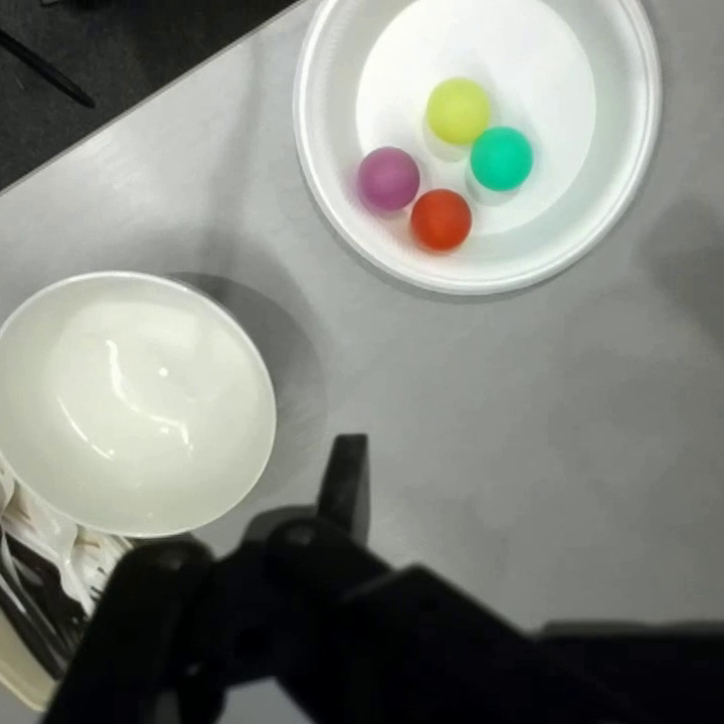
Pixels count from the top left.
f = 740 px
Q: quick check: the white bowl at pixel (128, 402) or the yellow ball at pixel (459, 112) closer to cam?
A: the yellow ball
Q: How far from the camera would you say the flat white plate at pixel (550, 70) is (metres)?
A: 0.47 m
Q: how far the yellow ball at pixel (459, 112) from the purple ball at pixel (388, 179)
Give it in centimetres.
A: 6 cm
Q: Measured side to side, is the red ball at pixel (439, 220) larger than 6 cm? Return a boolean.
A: false
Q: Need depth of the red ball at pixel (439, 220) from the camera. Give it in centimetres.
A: 46 cm
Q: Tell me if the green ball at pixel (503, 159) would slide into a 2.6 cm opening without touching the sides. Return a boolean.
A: false
